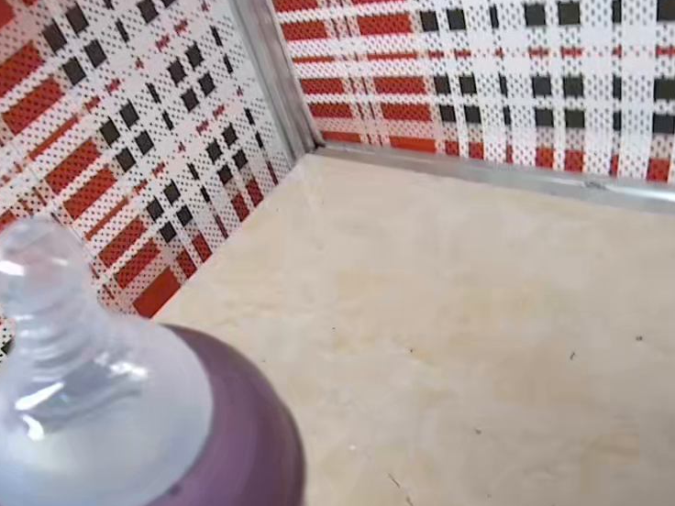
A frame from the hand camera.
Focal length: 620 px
**Point column 477, row 375 and point column 330, row 387: distance?
A: 127 millimetres B: 270 millimetres C: 28 millimetres D: 60 millimetres**
A

**How far away does point column 103, row 85 sit from the point where this was shot?
A: 1452 millimetres B: 669 millimetres**
B

**Is point column 330, row 387 nearer the camera than point column 558, row 78, or is it the reverse?
A: point column 330, row 387 B: point column 558, row 78**
A

**What depth does the camera see point column 477, row 375 at?
A: 519 millimetres B: 255 millimetres C: 178 millimetres D: 364 millimetres**
A

**Check whether the distance from the camera to point column 245, row 104 exceeds 1000 millimetres.
A: Yes B: No**
B

**how far apart point column 369, row 362 and point column 602, row 170
A: 523 millimetres B: 312 millimetres**
B

**What is the depth value of point column 602, row 170?
A: 3253 millimetres B: 683 millimetres C: 313 millimetres D: 1491 millimetres**
B

